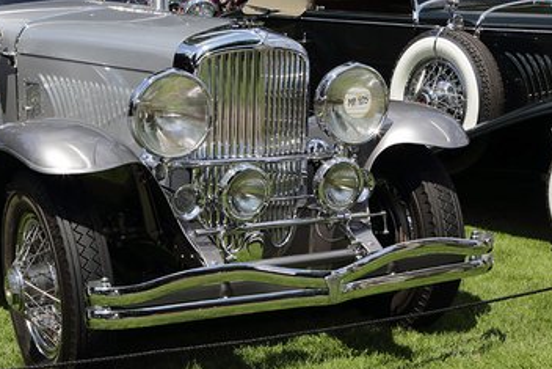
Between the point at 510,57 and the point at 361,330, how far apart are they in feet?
8.72

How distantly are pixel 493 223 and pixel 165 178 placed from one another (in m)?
3.42

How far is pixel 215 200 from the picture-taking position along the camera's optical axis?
3109 millimetres

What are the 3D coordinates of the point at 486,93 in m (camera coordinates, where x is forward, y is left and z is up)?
(5.32, -1.32, 0.57)

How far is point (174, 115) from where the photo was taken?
289 centimetres

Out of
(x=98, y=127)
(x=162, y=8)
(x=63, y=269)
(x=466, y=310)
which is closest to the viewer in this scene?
(x=63, y=269)

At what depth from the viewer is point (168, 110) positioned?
287cm

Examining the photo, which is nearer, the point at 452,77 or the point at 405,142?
the point at 405,142

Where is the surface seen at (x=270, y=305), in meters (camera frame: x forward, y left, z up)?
(2.78, 0.02, -0.40)

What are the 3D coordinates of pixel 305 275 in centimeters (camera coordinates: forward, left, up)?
(281, -10, -31)

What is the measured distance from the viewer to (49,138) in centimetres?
287

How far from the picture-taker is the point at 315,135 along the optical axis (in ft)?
11.6

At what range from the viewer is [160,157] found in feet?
9.79

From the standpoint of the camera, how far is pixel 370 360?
348 centimetres

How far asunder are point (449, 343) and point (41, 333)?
5.70 ft

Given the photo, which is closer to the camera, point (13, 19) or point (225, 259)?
point (225, 259)

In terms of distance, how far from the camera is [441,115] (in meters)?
3.69

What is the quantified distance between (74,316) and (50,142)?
1.98 ft

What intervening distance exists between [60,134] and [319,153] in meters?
1.05

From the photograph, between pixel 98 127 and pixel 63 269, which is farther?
pixel 98 127

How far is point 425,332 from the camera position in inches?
149

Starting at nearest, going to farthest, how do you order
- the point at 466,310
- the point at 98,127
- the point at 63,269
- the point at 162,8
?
the point at 63,269 < the point at 98,127 < the point at 466,310 < the point at 162,8

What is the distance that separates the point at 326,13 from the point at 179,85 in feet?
13.2
